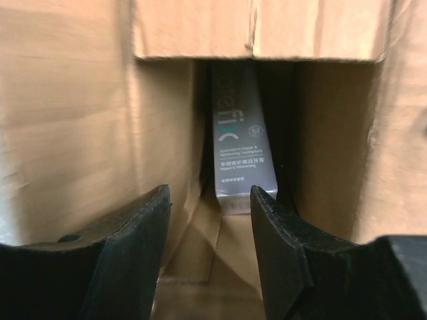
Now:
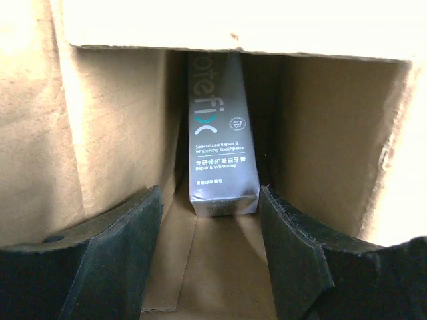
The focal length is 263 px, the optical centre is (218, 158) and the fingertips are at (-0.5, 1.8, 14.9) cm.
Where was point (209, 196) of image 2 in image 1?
[233, 192]
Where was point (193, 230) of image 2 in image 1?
[220, 220]
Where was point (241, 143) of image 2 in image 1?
[260, 146]
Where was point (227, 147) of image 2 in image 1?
[247, 150]
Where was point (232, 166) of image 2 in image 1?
[252, 166]
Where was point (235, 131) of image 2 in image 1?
[254, 136]
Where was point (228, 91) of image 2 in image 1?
[246, 103]
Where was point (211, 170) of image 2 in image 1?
[234, 170]
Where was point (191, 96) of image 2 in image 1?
[215, 109]
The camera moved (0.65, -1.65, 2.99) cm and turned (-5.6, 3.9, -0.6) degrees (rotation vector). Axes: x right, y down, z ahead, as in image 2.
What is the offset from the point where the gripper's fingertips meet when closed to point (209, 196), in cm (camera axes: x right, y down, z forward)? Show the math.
Match in image 1: (233, 192)
Lens distortion: small
Corrected for the turn = (233, 192) rotated by (5.6, -3.9, 0.6) degrees = (215, 166)
Disparity in y = 166 - 196 = -30 px
Pixels from centre = 166 - 158 = 8 px
Depth = (focal length * move down - pixels from centre * move ahead) / disparity = (263 * (-1.65) - 8 * 2.99) / (-30) = (-433.95 - 23.92) / (-30) = -457.87 / (-30) = 15.3 cm
Right of the camera = (x - centre x) * depth / focal length = (209 - 218) * 15.3 / 263 = -0.5 cm
Down from the camera = (y - centre y) * depth / focal length = (196 - 158) * 15.3 / 263 = 2.2 cm
Offset = (right, down, depth) - fingertips = (-0.5, 2.2, 15.3) - (-0.5, 1.8, 14.9) = (0.0, 0.4, 0.4) cm
If I closed now, would that point be between the fingertips? yes
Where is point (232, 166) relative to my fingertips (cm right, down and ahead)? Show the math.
Match in image 1: (252, 166)
Lens distortion: small
Corrected for the turn = (252, 166) rotated by (5.6, -3.9, 0.6) degrees = (234, 141)
Disparity in y = 141 - 166 = -25 px
Pixels from centre = 141 - 158 = -17 px
Depth = (focal length * move down - pixels from centre * move ahead) / disparity = (263 * (-1.65) - (-17) * 2.99) / (-25) = (-433.95 - (-50.83)) / (-25) = -383.12 / (-25) = 15.3 cm
Right of the camera = (x - centre x) * depth / focal length = (232 - 218) * 15.3 / 263 = 0.8 cm
Down from the camera = (y - centre y) * depth / focal length = (166 - 158) * 15.3 / 263 = 0.5 cm
Offset = (right, down, depth) - fingertips = (0.8, 0.5, 15.3) - (-0.5, 1.8, 14.9) = (1.3, -1.3, 0.4) cm
If I closed now, would that point be between the fingertips? maybe
